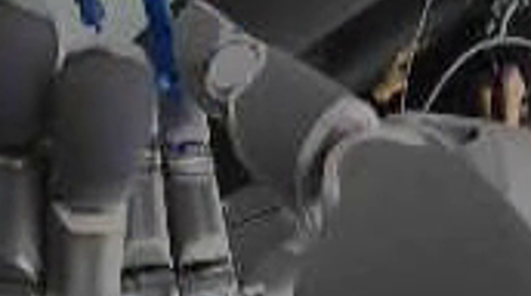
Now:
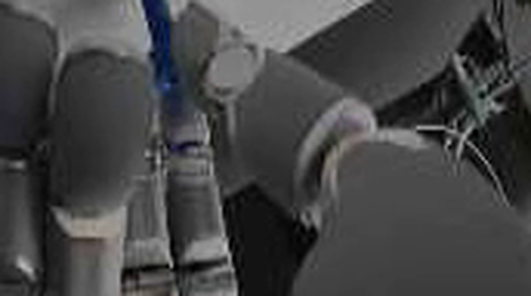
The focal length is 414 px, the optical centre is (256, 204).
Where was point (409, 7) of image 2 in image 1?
out of view
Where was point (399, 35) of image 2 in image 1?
out of view
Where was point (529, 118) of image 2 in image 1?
out of view
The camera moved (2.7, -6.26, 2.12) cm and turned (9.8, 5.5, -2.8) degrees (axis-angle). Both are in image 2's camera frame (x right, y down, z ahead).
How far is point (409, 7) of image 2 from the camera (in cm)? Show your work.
In image 1: out of view, so can't triangulate
Depth by eye ≈ 27.6 cm
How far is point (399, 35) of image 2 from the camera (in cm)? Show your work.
In image 1: out of view, so can't triangulate
Depth by eye ≈ 32.6 cm
